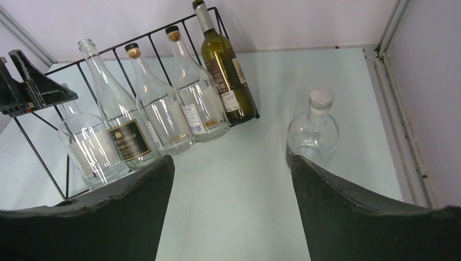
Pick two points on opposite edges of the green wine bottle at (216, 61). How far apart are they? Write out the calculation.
Actual span ≈ 7.1 cm
Opposite edges: (206, 66), (234, 54)
Span in the image = √((234 - 206)² + (66 - 54)²) = 30 px
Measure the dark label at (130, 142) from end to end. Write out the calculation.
Actual span ≈ 7.7 cm
Opposite edges: (121, 124), (137, 157)
Span in the image = √((137 - 121)² + (157 - 124)²) = 37 px
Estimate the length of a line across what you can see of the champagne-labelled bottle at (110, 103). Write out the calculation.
Actual span ≈ 7.4 cm
Opposite edges: (99, 109), (129, 94)
Span in the image = √((129 - 99)² + (109 - 94)²) = 34 px
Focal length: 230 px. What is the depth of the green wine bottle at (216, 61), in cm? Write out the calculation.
Distance = focal length × actual span / span in the image = 230 × 7.1 / 30 = 54.4 cm
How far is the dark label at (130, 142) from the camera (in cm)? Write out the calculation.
Distance = focal length × actual span / span in the image = 230 × 7.7 / 37 = 47.9 cm
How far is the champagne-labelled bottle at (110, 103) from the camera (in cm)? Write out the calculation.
Distance = focal length × actual span / span in the image = 230 × 7.4 / 34 = 50.1 cm
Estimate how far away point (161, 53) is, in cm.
81.8
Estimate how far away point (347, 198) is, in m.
0.078
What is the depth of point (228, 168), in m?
0.546
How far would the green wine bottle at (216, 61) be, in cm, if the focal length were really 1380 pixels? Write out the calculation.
Distance = focal length × actual span / span in the image = 1380 × 7.1 / 30 = 326.6 cm
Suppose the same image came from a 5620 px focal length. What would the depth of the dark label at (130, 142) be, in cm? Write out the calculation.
Distance = focal length × actual span / span in the image = 5620 × 7.7 / 37 = 1169.6 cm
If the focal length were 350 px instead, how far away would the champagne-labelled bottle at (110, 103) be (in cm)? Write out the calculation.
Distance = focal length × actual span / span in the image = 350 × 7.4 / 34 = 76.2 cm
